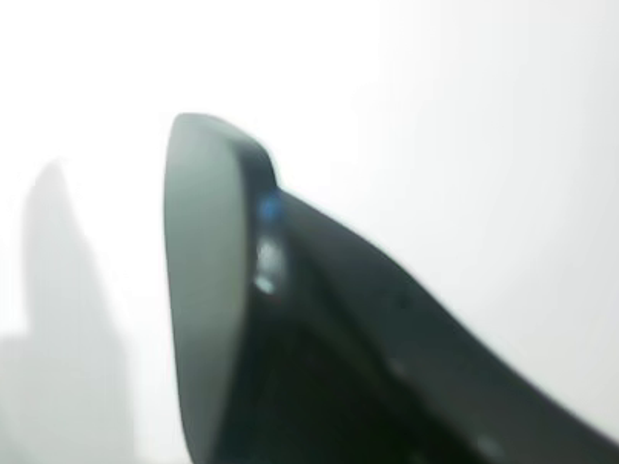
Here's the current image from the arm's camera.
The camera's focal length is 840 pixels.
1. Tell me the distance between the camera and the spot at (604, 178). [metres] Number only.
0.30
2. What's the distance between the spot at (604, 178) and the spot at (63, 234)? [metres] Number only.
0.19
3. the spot at (63, 234) vs the spot at (440, 180), which is further away
spot at (440, 180)
4. What's the distance to the spot at (125, 421) from the camera position? [metres] Number only.
0.21
5. Any idea how far the spot at (440, 180) is from the spot at (125, 421)? [metres] Number only.
0.12
6. Report the depth value at the spot at (569, 212). [metres] Number only.
0.29
7. Relative to the camera, is the spot at (117, 108) nearer than the spot at (427, 25)?
Yes.
